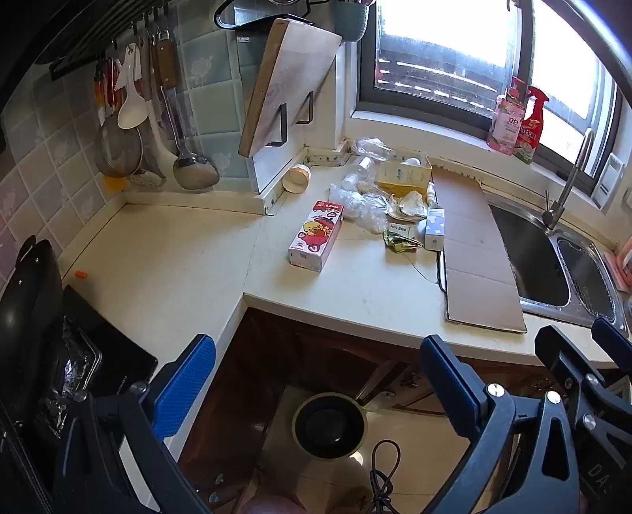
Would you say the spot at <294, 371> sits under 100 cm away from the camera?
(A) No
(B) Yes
B
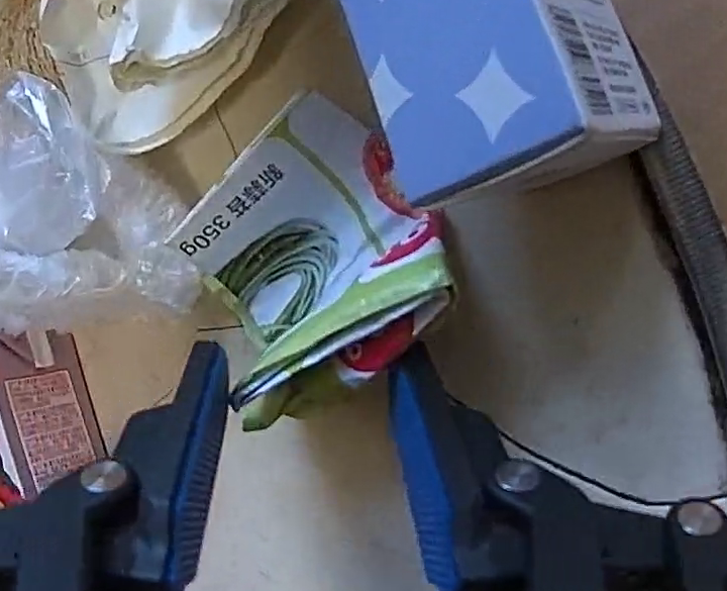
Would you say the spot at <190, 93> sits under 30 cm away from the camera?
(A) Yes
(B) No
A
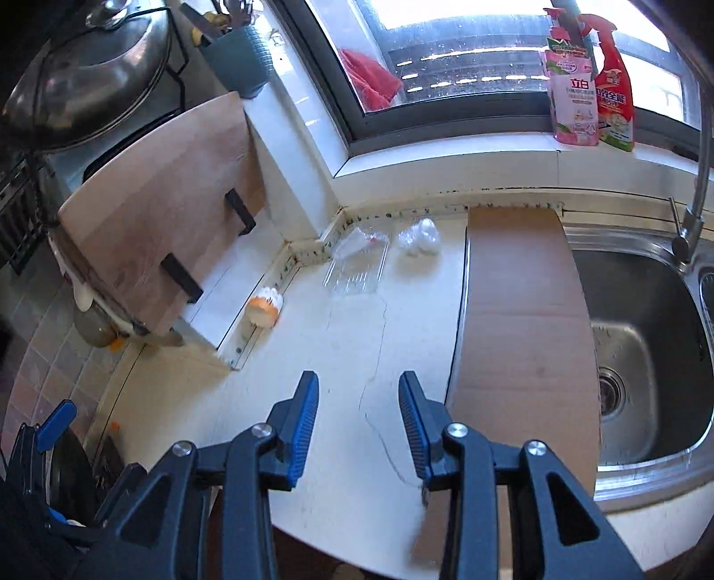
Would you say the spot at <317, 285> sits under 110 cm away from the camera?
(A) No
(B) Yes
B
